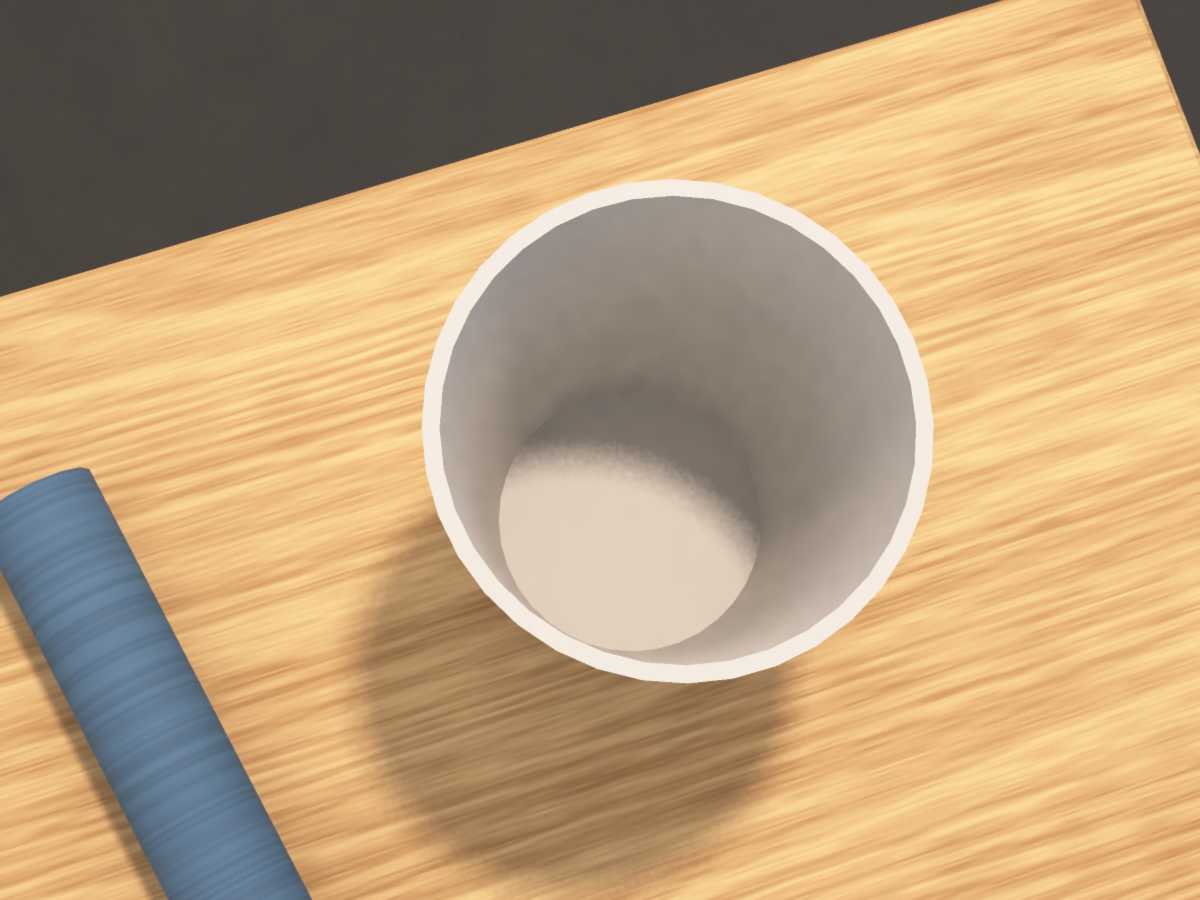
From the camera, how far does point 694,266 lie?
44.3 centimetres

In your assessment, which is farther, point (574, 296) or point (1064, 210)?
point (1064, 210)

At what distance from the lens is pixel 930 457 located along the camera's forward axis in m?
0.409

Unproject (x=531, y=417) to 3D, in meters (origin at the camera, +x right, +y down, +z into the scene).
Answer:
(-0.014, -0.007, 0.494)

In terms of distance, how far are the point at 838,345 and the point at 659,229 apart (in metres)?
0.040

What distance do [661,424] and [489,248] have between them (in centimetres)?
5.4

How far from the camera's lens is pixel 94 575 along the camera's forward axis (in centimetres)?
47.1

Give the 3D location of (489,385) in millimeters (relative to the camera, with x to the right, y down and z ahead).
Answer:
(-21, -12, 448)

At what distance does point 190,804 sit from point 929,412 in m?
0.165

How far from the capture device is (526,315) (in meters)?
0.440

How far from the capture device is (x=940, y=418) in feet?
1.693

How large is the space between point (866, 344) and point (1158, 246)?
131mm

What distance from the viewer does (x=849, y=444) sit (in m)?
0.445

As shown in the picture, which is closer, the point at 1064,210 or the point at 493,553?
the point at 493,553

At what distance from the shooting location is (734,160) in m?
0.524

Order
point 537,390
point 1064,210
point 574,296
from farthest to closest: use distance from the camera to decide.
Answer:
point 1064,210
point 537,390
point 574,296

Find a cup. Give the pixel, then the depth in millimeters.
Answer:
(677, 431), 507 millimeters

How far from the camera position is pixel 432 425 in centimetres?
40.3
